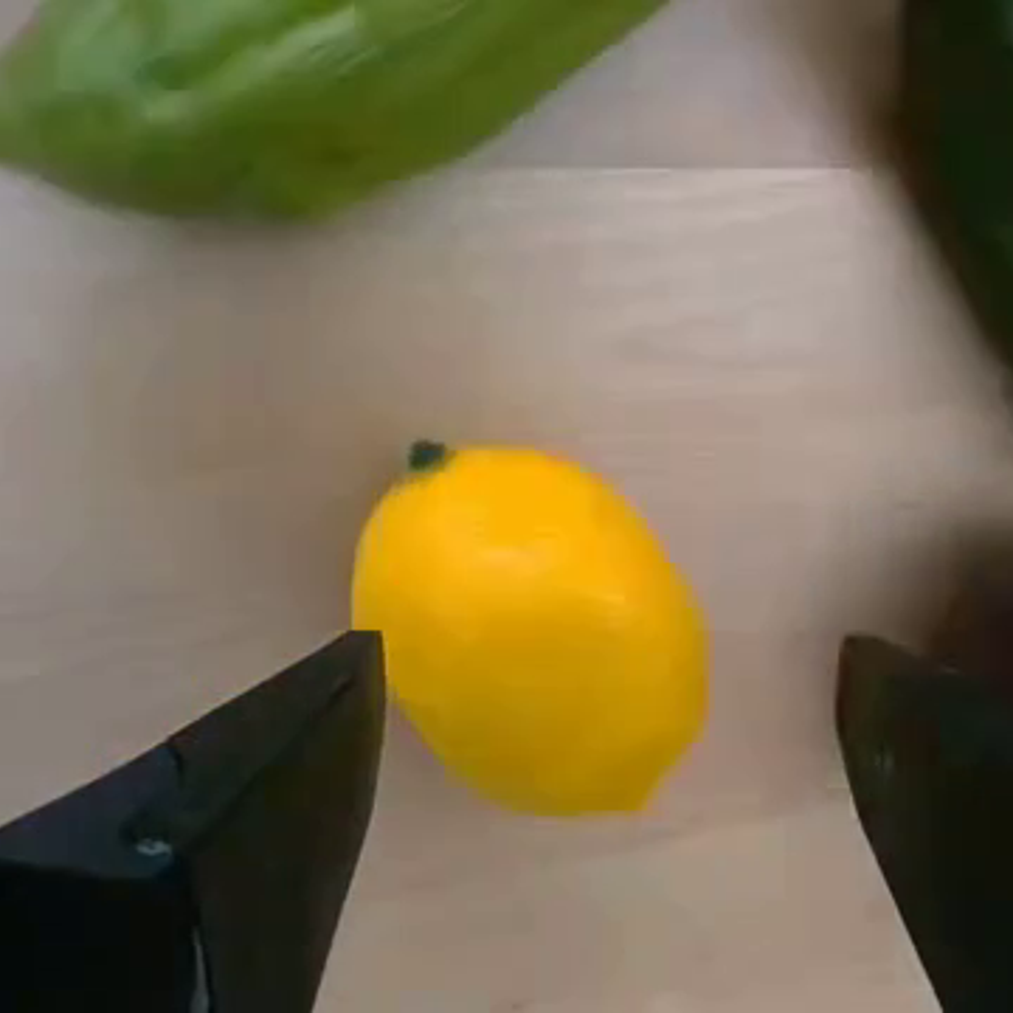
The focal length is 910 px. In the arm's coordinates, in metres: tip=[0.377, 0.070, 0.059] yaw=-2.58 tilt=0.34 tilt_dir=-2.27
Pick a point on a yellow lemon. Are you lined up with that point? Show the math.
Yellow lemon: at (533, 626)
Where the gripper would land: (518, 613)
Error right in the image ~ 0.003 m
Error up in the image ~ -0.002 m
Image right, in the arm's axes = (cos(yaw), sin(yaw)) = (cos(-2.58), sin(-2.58)) = (-0.846, -0.533)
Image up, in the arm's axes = (-sin(yaw), cos(yaw)) = (0.533, -0.846)
Move = error right * image right + error up * image up = 0.003 * (-0.846, -0.533) + (-0.002) * (0.533, -0.846) = (-0.004, 0.000) m
New position = tip + move = (0.377, 0.070) + (-0.004, 0.000) = (0.373, 0.070) m
Length of the move = sqrt((-0.004)**2 + 0.000**2) = 0.004 m
Lined up (within 0.02 m)? 0.004 < 0.02, so yes
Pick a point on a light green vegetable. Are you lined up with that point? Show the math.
Light green vegetable: at (279, 88)
Where the gripper would land: (518, 613)
Error right in the image ~ -0.030 m
Error up in the image ~ 0.067 m
Image right, in the arm's axes = (cos(yaw), sin(yaw)) = (cos(-2.58), sin(-2.58)) = (-0.846, -0.533)
Image up, in the arm's axes = (-sin(yaw), cos(yaw)) = (0.533, -0.846)
Move = error right * image right + error up * image up = -0.030 * (-0.846, -0.533) + 0.067 * (0.533, -0.846) = (0.061, -0.041) m
New position = tip + move = (0.377, 0.070) + (0.061, -0.041) = (0.438, 0.029) m
Length of the move = sqrt(0.061**2 + (-0.041)**2) = 0.073 m
Lined up (within 0.02 m)? 0.073 >= 0.02, so no
